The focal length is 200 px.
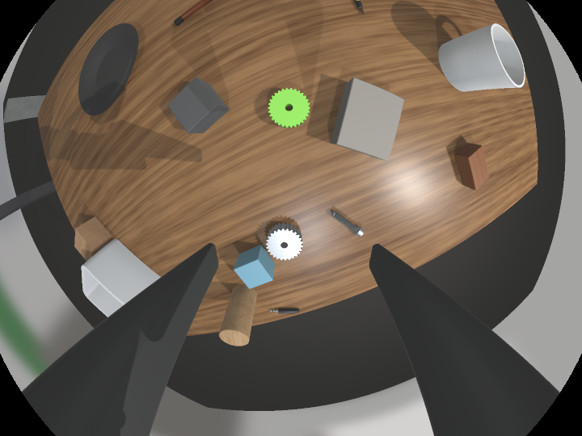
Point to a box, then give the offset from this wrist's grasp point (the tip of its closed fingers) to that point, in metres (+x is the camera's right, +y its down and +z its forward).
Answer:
(367,119), offset (0.074, -0.114, 0.079)

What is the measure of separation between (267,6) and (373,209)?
0.295m

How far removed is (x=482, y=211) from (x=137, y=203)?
0.579 m

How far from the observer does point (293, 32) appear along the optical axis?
6.23 inches

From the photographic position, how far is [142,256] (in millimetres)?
273

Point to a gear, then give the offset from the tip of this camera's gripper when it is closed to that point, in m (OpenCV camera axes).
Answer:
[284,236], offset (-0.010, 0.004, 0.145)

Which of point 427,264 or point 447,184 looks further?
point 427,264

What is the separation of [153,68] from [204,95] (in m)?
0.125

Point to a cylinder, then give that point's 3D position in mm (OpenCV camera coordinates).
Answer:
[238, 316], at (-67, 128, 230)

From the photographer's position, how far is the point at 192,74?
6.87 inches

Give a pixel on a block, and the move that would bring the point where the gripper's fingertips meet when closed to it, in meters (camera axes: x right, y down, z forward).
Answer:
(255,266), offset (-0.044, 0.041, 0.141)

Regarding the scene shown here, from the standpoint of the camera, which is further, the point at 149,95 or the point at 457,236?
the point at 457,236

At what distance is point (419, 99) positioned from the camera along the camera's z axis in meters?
0.185

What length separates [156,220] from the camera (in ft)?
0.811

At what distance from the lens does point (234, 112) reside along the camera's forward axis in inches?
7.75

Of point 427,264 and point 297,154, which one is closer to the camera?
point 297,154

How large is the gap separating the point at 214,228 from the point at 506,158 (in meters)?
0.522

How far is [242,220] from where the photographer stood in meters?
0.248

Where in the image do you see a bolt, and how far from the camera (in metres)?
[348, 224], 0.241 metres

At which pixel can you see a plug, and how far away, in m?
(286, 310), 0.304 m

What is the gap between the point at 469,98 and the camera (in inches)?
6.83

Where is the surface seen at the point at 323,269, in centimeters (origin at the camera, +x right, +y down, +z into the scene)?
(4.7, 7.4, 27.9)

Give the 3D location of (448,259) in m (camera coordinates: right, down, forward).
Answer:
(1.367, 0.362, 1.335)
